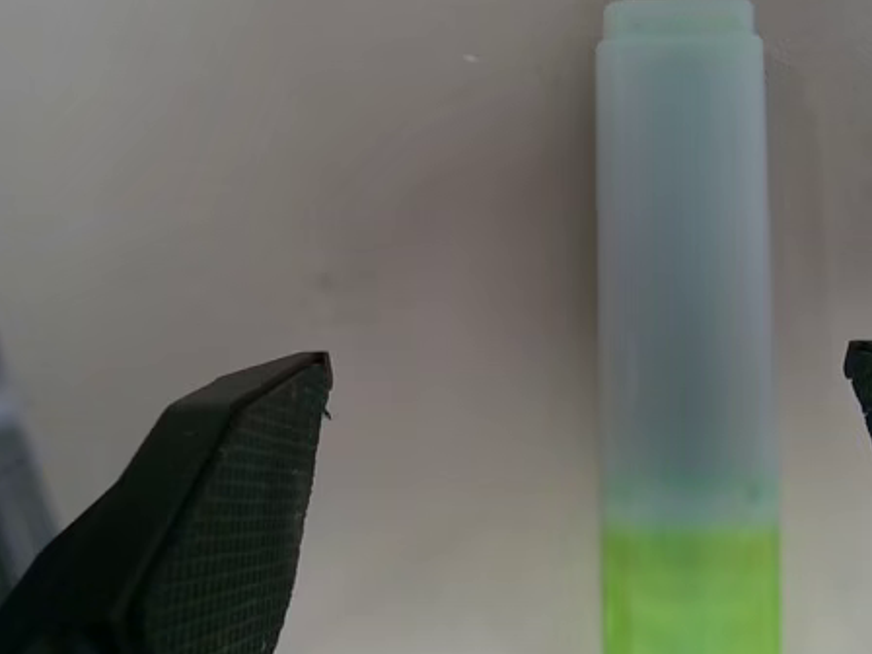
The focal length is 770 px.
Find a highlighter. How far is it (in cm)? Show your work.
Pixel: (686, 382)
Edge pixels: (601, 385), (772, 383)
Span in the image = √((772 − 601)² + (385 − 383)²) = 171 px
Real span ≈ 2.4 cm
Depth = focal length × real span ÷ span in the image = 770 × 2.4 ÷ 171 = 10.8 cm
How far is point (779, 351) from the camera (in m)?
0.12
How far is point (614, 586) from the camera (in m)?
0.11
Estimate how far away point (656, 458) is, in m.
0.10
